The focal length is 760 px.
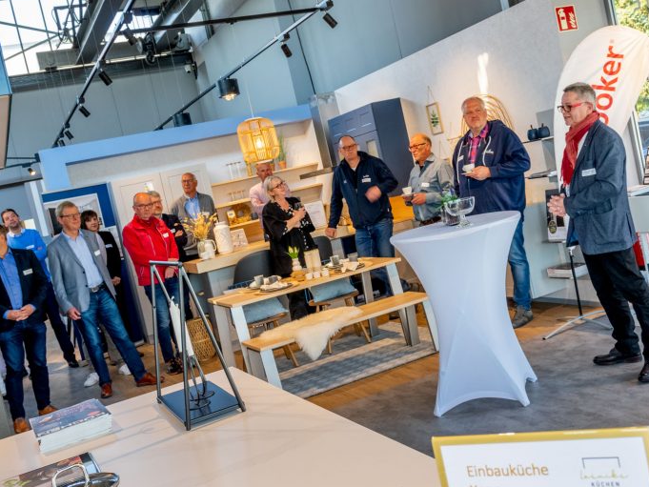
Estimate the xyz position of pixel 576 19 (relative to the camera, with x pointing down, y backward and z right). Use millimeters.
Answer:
(-1846, -6161, 2073)

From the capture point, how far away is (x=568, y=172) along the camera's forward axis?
457 cm

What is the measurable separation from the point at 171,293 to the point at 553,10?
4.29m

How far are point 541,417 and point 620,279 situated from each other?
3.15 ft

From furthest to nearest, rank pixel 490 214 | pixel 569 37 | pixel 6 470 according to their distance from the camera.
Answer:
1. pixel 569 37
2. pixel 490 214
3. pixel 6 470

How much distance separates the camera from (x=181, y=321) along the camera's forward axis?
2.33 metres

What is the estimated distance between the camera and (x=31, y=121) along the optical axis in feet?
58.3

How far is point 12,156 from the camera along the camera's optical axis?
18.3 m

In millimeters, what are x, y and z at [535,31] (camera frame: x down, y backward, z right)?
(-1804, -6391, 1795)

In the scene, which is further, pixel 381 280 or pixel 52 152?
pixel 52 152

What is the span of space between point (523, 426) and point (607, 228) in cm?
122

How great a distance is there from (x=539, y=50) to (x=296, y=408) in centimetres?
500

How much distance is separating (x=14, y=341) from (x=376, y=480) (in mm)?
5107

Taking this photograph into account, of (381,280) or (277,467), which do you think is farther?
(381,280)

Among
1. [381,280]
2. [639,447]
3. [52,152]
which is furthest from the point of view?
[52,152]

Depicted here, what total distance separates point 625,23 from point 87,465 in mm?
5869

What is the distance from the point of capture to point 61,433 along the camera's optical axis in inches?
94.9

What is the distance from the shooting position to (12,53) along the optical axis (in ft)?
53.5

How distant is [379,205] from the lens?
7286 millimetres

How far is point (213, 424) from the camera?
2307 millimetres

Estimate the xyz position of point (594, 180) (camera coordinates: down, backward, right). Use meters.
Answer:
(-0.36, -4.21, 1.52)

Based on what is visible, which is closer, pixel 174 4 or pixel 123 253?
pixel 123 253

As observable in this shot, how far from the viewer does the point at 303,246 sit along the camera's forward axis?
22.9ft
